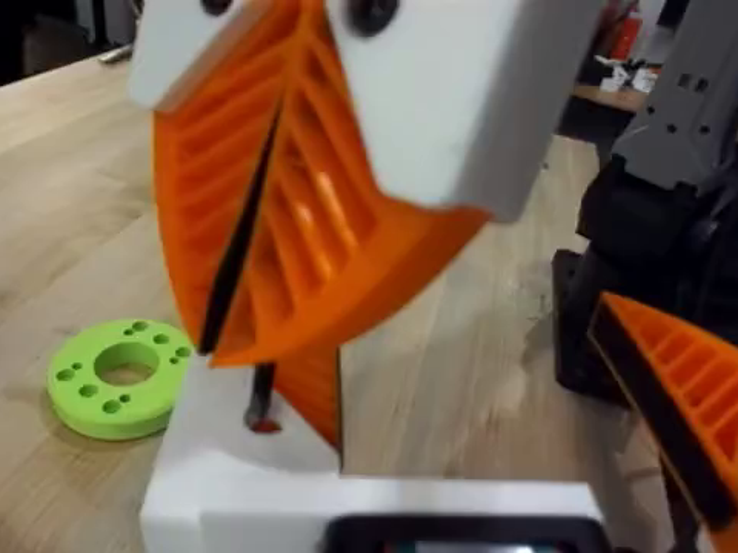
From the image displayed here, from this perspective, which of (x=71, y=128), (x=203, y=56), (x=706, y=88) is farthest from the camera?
(x=71, y=128)

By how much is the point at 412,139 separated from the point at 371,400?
33.1 centimetres

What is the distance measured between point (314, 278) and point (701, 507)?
95mm

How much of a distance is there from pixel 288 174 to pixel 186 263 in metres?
0.029

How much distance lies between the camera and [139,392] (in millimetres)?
326

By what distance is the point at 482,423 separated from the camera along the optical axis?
1.255 ft

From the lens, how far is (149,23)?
0.088 meters

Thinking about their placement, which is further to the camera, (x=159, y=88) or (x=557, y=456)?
(x=557, y=456)

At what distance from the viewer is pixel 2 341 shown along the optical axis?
360mm

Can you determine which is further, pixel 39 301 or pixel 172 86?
pixel 39 301

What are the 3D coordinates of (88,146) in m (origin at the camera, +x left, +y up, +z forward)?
(0.309, 0.143, 0.601)

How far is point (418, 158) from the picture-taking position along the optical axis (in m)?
0.062

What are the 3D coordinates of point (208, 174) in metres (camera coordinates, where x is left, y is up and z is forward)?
(0.028, 0.018, 0.097)

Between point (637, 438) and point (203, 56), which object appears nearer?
point (203, 56)

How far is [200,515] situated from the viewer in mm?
83

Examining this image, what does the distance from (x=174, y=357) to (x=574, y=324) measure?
308 mm

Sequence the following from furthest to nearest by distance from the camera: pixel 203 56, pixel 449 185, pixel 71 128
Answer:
pixel 71 128 → pixel 203 56 → pixel 449 185

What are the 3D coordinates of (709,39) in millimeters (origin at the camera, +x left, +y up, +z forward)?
(-200, 140, 343)

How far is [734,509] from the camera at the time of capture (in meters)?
0.107

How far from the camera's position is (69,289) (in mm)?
411

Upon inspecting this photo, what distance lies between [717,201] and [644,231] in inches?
1.93

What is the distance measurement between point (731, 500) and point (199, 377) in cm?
10.2

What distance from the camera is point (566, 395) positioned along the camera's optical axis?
421mm
